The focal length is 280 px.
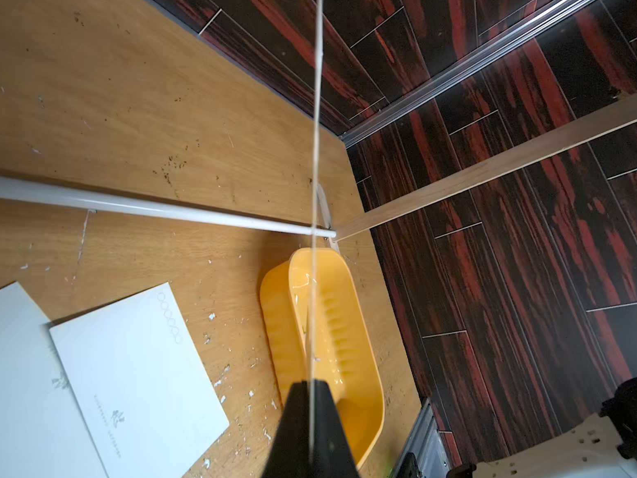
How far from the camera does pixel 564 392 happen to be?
1.965 ft

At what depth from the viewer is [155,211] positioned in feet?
0.807

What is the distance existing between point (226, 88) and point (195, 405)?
0.406 meters

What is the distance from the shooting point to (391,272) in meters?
0.782

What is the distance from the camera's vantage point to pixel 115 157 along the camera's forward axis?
25.0 cm

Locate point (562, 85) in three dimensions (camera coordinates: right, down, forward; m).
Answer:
(0.509, -0.302, 0.605)

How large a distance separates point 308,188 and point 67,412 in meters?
0.449

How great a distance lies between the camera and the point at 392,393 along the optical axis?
0.580 meters

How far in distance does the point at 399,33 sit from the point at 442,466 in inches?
34.87

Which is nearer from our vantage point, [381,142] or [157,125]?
[157,125]

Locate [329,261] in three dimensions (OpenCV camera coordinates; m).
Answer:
(0.017, 0.032, 0.427)

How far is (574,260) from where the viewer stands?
0.592 meters

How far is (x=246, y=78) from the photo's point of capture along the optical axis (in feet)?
1.568

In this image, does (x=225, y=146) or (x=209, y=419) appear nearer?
(x=209, y=419)

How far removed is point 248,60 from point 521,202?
0.634 meters

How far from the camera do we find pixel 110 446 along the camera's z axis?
187 mm

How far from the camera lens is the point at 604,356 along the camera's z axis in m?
0.569

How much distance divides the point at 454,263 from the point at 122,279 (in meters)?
0.693

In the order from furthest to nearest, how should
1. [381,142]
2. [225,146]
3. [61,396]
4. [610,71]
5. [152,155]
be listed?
[381,142]
[610,71]
[225,146]
[152,155]
[61,396]

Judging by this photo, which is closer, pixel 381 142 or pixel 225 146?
pixel 225 146

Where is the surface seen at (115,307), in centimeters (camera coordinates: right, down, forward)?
(-16.5, 5.2, 21.5)

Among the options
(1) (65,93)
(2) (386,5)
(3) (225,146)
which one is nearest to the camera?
(1) (65,93)

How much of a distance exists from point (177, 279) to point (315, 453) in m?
0.246
